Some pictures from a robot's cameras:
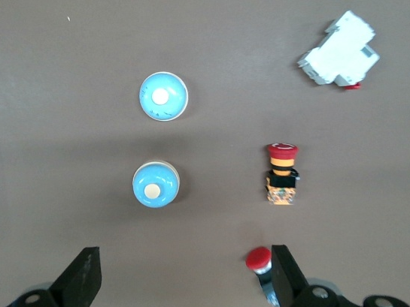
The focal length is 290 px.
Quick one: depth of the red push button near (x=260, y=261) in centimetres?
About 39.9 cm.

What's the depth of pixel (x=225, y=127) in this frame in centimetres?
It's about 39.2 cm away.

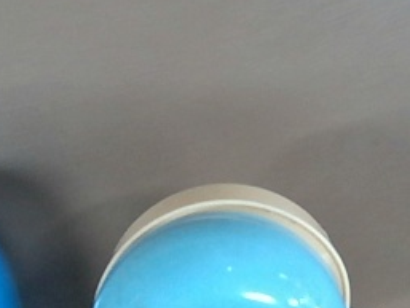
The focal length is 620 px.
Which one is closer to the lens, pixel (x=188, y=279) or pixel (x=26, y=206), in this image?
Looks like pixel (x=188, y=279).

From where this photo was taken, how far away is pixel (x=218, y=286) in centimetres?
About 12.2 cm from the camera.

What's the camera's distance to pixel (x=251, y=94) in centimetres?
21.4 cm.

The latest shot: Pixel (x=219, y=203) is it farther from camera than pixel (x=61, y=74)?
No.

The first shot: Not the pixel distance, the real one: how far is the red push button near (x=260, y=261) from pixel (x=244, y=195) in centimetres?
The distance is about 9.2 cm.

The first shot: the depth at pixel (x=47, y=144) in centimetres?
That's 40.3 cm.

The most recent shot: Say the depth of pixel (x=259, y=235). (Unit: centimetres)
Roughly 12.9 cm from the viewpoint.

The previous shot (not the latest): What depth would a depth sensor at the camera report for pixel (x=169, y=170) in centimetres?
38.2 cm or so.

